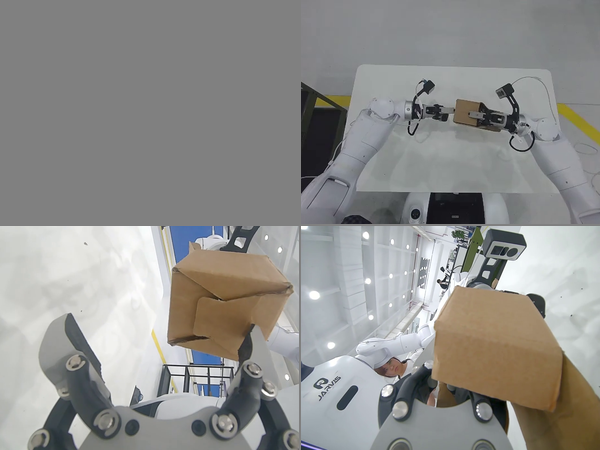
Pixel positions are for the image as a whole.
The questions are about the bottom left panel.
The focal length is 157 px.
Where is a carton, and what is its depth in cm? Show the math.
Location: (225, 305)
Edge pixels: (170, 295), (281, 312)
Size in the image = √((281 - 170)² + (312 - 295)²) = 112 px
Actual size ≈ 8.1 cm
Depth = focal length · actual size / size in the image = 157 · 8.1 / 112 = 11.4 cm
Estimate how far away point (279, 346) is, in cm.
51.2
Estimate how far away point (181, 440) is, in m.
0.05
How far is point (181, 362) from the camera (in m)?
3.85
